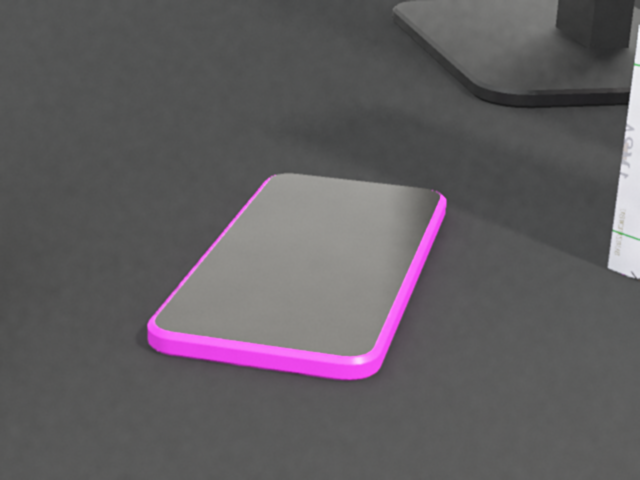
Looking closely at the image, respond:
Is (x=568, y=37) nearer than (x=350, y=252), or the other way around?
(x=350, y=252)

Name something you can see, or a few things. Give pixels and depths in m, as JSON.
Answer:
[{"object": "phone", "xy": [304, 278], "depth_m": 0.451}]

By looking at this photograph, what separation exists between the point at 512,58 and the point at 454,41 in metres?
0.05

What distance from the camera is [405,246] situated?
0.48 meters

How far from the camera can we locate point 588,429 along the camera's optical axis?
14.92 inches

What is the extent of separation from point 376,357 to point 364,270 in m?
0.06

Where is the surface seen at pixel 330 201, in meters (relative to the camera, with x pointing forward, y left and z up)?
(0.521, -0.004, 0.016)

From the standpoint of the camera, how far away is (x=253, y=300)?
1.423 feet

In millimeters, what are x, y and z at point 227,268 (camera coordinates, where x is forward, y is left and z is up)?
(457, 33, -10)

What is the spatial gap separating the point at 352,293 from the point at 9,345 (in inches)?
4.56

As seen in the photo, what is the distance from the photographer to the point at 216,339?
1.335 feet

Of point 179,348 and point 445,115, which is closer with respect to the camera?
point 179,348

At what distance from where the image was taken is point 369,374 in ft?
1.32

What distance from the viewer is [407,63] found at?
2.480ft

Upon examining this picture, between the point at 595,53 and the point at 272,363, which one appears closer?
the point at 272,363

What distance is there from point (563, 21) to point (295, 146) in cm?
26.5

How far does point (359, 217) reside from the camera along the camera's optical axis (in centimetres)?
50.6

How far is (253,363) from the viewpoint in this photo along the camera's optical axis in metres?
0.41
